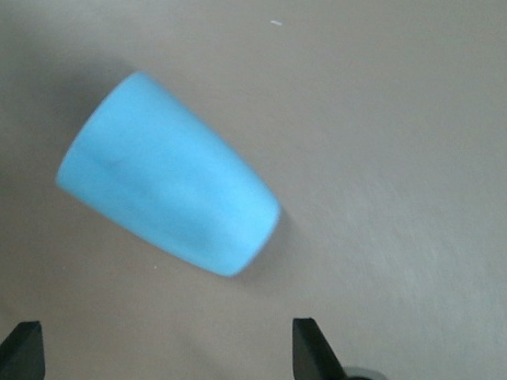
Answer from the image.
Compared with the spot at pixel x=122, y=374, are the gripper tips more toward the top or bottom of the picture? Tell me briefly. The gripper tips are nearer the top of the picture than the spot at pixel x=122, y=374.
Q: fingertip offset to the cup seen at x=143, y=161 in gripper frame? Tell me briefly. Estimate: 13 mm to the left, 60 mm up and 43 mm forward.
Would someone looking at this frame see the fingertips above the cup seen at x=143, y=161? No.
